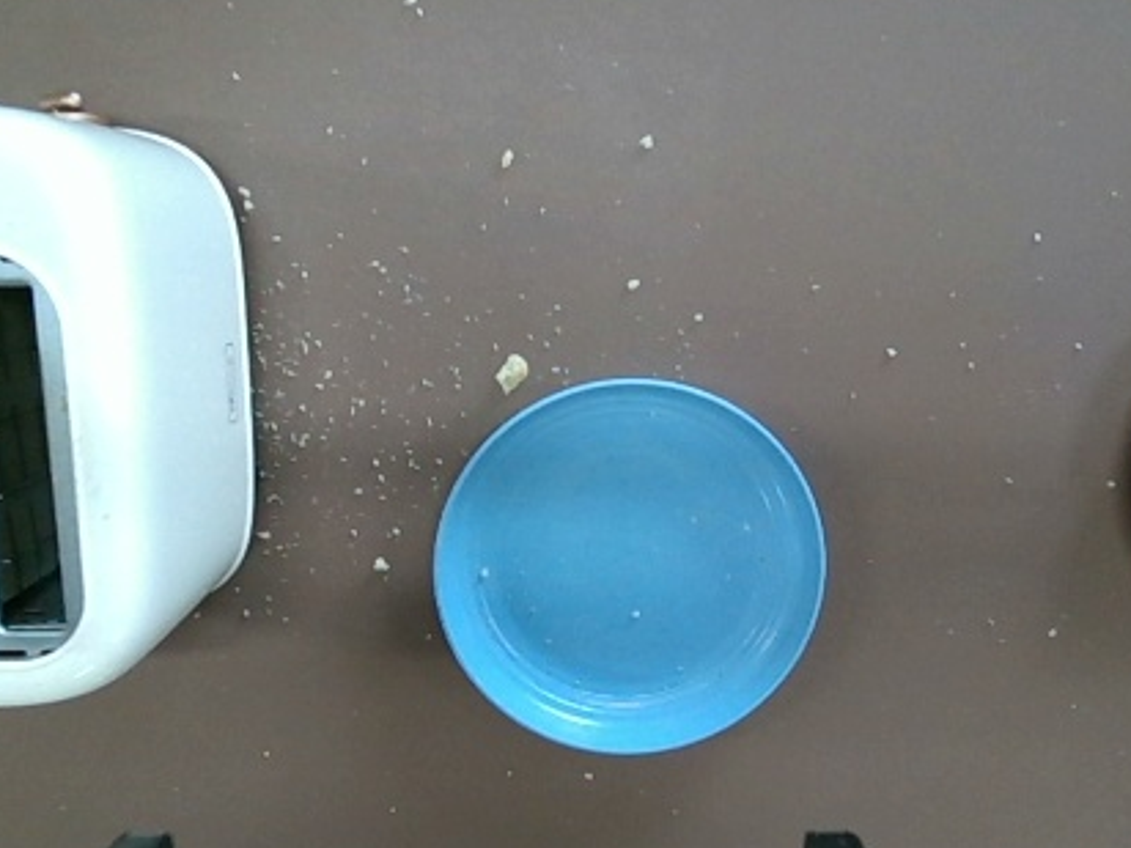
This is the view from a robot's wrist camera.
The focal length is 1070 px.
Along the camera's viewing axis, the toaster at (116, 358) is 37.7 cm out.
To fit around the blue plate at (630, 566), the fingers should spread 19.7 cm.
